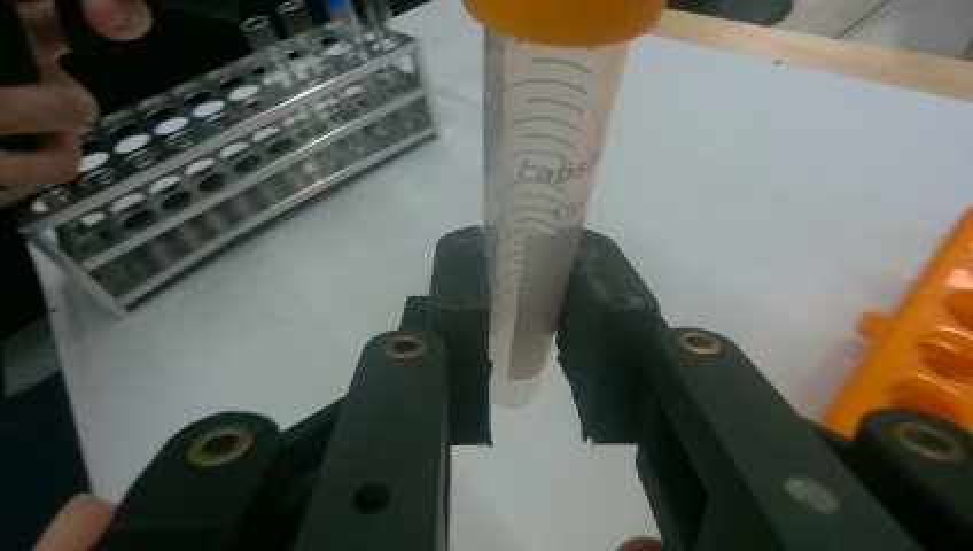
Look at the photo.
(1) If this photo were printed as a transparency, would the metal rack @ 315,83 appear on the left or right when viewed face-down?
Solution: right
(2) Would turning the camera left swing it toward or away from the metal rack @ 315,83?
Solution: toward
